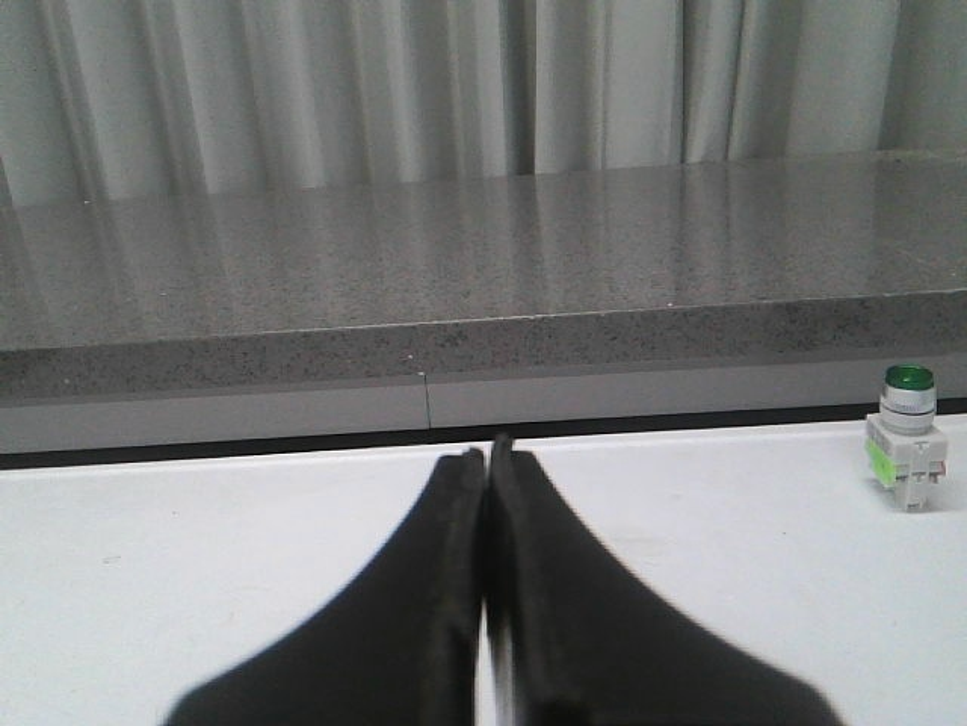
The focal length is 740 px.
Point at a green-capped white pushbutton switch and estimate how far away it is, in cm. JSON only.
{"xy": [904, 442], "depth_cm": 41.6}
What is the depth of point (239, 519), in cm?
46.9
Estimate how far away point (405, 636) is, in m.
0.069
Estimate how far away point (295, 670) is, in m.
0.063
